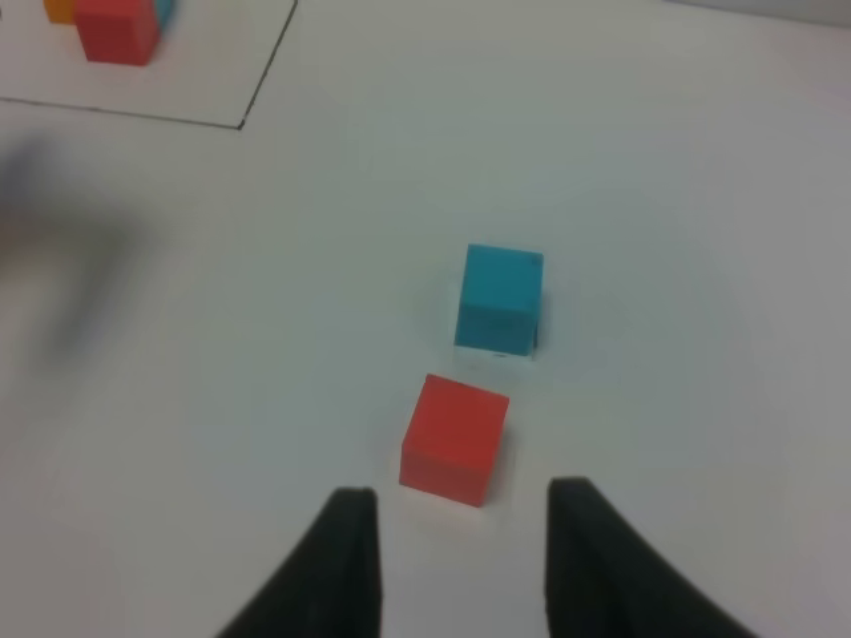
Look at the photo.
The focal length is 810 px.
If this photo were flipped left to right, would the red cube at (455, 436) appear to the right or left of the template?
left
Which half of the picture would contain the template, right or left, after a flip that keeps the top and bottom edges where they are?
right
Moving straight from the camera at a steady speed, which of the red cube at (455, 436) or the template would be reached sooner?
the red cube
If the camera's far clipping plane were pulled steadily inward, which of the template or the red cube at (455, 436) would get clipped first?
the template
